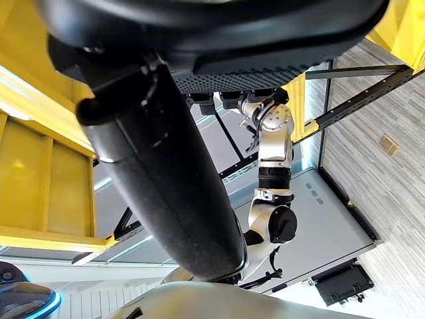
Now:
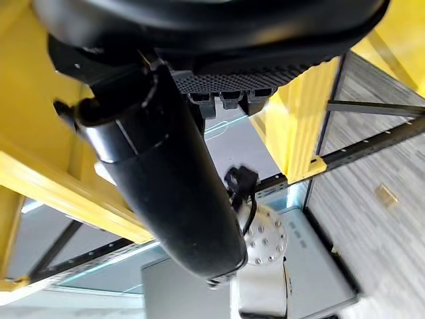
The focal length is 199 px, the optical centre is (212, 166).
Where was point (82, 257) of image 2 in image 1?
hidden
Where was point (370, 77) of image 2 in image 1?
hidden
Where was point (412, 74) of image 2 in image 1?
[385, 39]
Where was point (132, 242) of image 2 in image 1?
hidden
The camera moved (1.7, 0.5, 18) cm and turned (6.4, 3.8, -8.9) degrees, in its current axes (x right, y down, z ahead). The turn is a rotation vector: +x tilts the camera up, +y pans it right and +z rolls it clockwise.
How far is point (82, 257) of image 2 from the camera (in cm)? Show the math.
Match in image 1: hidden, so can't triangulate
Estimated depth ≈ 58.8 cm
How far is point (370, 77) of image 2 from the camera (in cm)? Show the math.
Match in image 1: hidden, so can't triangulate
Estimated depth ≈ 103.8 cm
